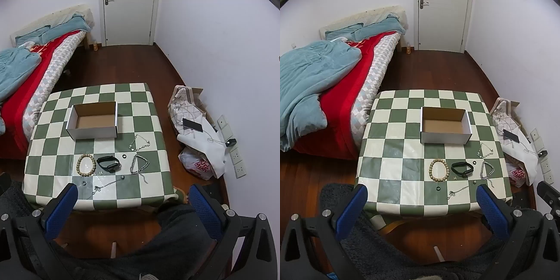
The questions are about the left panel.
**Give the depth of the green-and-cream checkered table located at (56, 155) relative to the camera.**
roughly 16.8in

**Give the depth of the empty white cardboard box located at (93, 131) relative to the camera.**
roughly 17.2in

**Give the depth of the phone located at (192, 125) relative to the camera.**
roughly 33.8in

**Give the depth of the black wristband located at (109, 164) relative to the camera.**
roughly 17.0in

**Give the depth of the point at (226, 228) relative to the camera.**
roughly 2.0in

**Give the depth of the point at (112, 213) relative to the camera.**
roughly 28.3in

